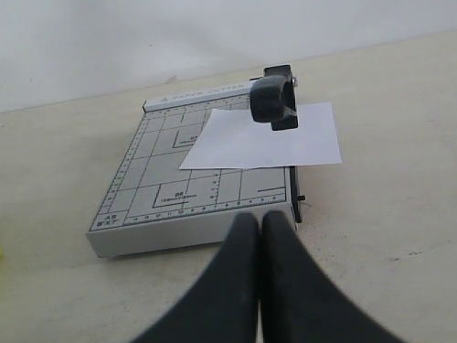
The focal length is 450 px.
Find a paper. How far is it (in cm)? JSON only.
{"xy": [233, 142], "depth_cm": 45.6}
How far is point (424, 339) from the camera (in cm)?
28.6
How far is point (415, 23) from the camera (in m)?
0.651
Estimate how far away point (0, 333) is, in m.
0.365
